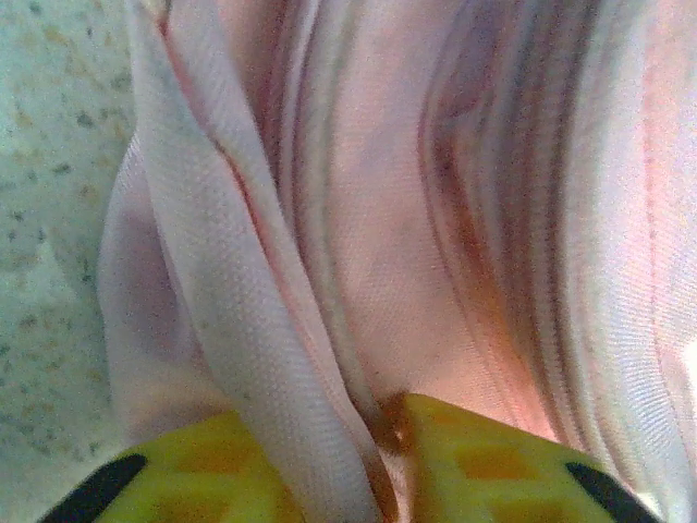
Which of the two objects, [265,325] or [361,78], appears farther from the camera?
[361,78]

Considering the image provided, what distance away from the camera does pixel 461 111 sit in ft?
0.347

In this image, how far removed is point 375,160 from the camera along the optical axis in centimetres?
10.0

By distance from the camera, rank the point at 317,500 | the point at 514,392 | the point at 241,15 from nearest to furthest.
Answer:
the point at 317,500 < the point at 241,15 < the point at 514,392

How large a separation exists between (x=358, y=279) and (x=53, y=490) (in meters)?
0.079

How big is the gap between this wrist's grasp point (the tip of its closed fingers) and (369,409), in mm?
5

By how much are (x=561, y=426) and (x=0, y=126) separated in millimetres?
140

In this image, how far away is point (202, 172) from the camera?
2.70 inches

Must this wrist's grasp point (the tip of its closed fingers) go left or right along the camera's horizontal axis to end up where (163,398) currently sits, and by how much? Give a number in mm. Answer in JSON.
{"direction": "left", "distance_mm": 40}

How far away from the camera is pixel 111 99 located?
0.090 meters

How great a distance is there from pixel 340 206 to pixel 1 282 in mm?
68

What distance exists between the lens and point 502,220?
102mm

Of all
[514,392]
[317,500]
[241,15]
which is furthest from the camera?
[514,392]

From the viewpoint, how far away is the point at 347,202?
0.097 meters

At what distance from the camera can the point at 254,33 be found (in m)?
0.088

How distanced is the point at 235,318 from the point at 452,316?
61 mm

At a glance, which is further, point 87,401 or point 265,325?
point 87,401

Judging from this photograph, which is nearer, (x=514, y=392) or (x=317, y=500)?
(x=317, y=500)

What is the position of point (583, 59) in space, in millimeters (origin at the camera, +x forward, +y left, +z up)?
(93, -52, 45)

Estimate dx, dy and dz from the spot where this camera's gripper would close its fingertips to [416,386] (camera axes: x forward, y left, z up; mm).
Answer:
(13, -16, 3)

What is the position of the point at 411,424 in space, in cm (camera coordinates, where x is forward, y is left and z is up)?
(7.9, -1.2, -3.1)

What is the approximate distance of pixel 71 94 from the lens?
85 mm

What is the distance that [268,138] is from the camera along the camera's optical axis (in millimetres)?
90

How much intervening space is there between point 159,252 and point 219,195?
0.092 ft

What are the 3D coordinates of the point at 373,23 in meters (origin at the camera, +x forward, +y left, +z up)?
(0.094, -0.005, 0.053)
